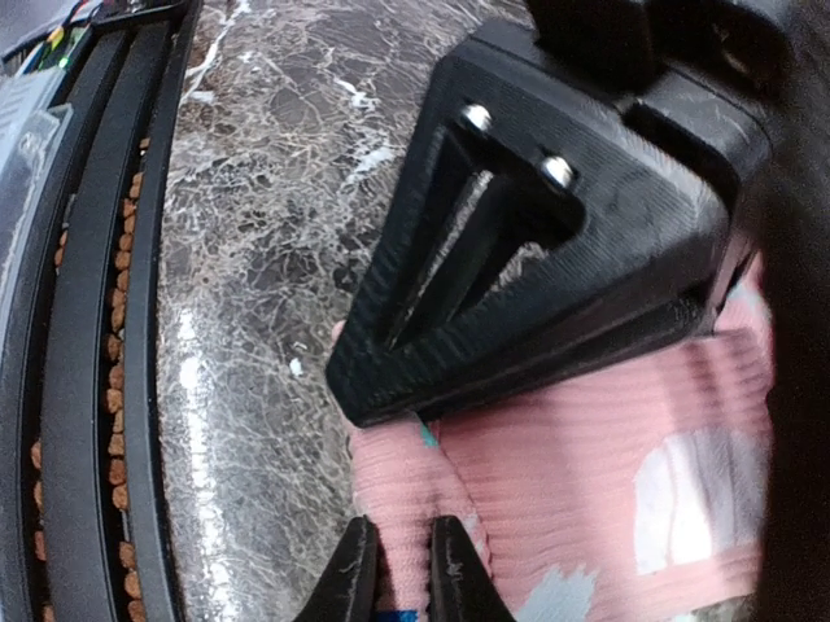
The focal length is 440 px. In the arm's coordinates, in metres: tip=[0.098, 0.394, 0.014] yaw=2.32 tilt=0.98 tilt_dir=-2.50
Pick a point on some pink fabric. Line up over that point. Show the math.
Pink fabric: pixel (603, 489)
Where the gripper would land: (404, 537)
Error right in the image ≈ 0.056 m
Error up in the image ≈ 0.010 m
Image right, in the arm's axes = (cos(yaw), sin(yaw)) = (cos(2.32), sin(2.32)) = (-0.681, 0.732)
Image up, in the arm's axes = (-sin(yaw), cos(yaw)) = (-0.732, -0.681)
Move = error right · image right + error up · image up = 0.056 · (-0.681, 0.732) + 0.010 · (-0.732, -0.681) = (-0.045, 0.034) m
Target = tip + move = (0.098, 0.394) + (-0.045, 0.034) = (0.053, 0.428) m
Distance to move = √((-0.045)² + 0.034²) = 0.056 m
Lined up already (within 0.02 m)? 0.056 ≥ 0.02, so no
